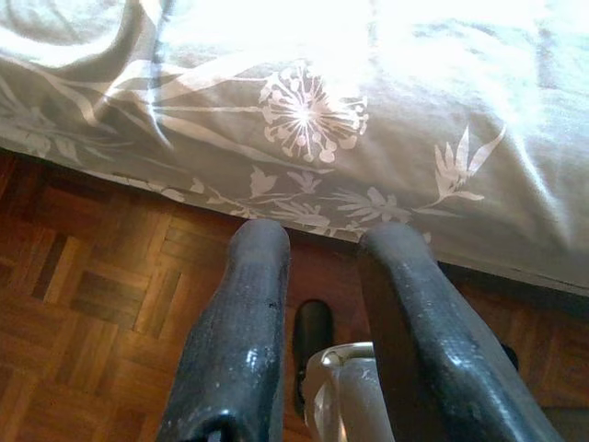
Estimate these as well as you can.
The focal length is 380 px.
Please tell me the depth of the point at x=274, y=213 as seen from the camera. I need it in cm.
~42.4 cm

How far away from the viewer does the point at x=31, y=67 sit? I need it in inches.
~11.7 in

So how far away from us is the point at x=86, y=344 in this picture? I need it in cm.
~68.9 cm

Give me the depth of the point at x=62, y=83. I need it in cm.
~30.0 cm

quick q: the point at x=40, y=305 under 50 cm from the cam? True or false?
false

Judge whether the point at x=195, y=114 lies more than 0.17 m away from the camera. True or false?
true

